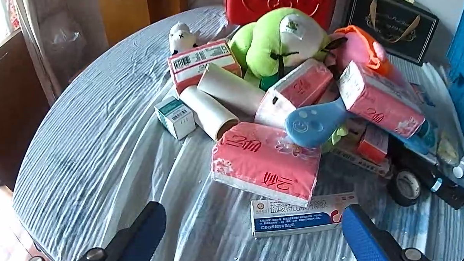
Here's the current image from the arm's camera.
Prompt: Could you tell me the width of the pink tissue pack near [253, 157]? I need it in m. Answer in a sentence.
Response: I'd put it at 0.11 m.

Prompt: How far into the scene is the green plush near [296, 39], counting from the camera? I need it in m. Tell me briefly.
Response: 0.31 m from the camera.

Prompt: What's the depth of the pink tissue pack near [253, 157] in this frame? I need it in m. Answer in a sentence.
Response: I'd say 0.24 m.

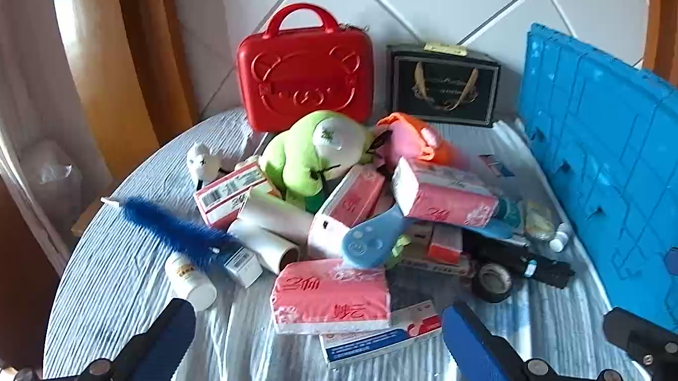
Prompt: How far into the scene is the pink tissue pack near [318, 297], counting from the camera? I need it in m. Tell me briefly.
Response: 0.29 m from the camera.

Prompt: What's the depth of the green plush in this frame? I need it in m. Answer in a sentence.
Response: I'd say 0.38 m.

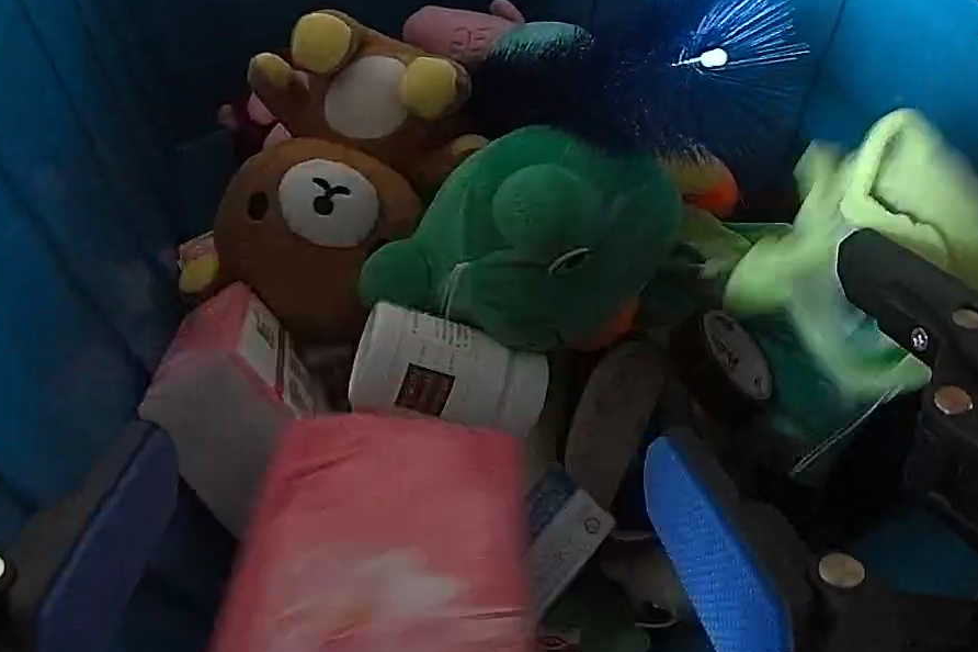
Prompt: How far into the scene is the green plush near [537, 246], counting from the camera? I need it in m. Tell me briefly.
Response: 0.23 m from the camera.

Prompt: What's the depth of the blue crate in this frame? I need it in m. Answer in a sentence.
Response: I'd say 0.24 m.

